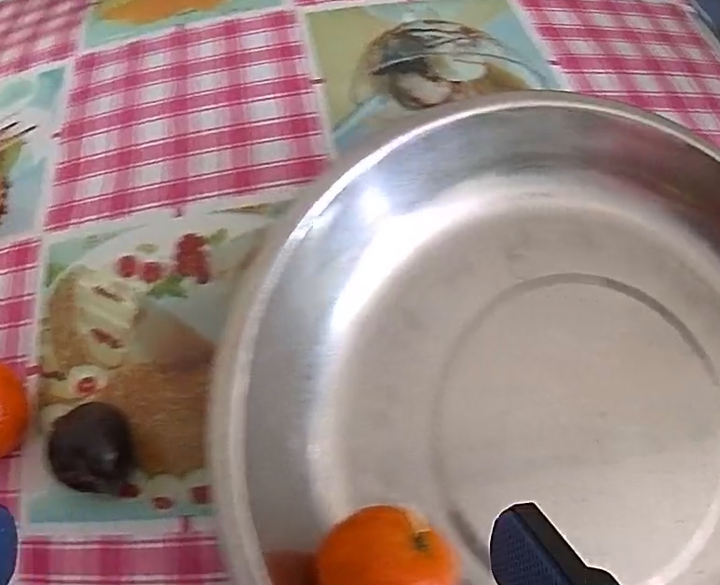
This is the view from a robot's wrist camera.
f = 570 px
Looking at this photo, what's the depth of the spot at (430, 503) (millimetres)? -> 166 millimetres
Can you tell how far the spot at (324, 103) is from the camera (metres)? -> 0.247 metres
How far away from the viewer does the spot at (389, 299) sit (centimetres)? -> 19.7 centimetres
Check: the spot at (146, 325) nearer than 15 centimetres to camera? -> No
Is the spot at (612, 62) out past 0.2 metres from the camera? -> Yes
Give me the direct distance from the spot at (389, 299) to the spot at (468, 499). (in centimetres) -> 7.2 centimetres
